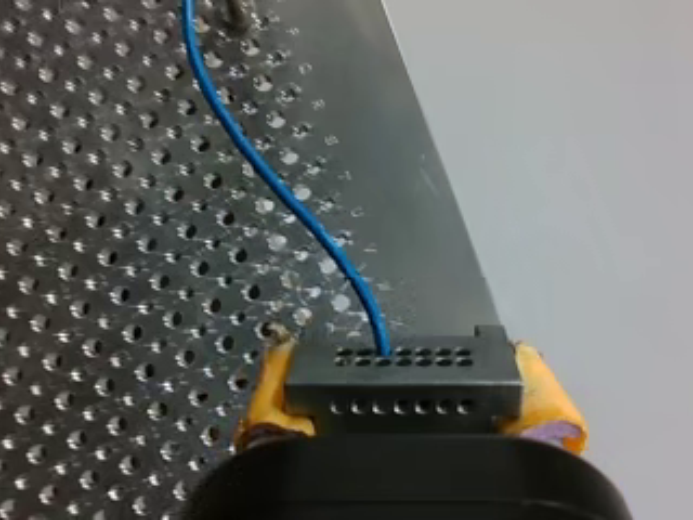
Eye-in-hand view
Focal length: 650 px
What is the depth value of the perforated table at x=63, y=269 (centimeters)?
33.3 centimetres
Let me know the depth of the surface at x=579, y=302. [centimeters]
32.8 centimetres
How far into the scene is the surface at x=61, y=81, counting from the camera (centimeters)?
34.4 centimetres
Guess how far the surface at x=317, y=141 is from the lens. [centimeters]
33.6 centimetres
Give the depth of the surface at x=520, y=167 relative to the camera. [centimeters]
33.4 centimetres
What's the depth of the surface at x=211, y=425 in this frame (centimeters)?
32.0 centimetres
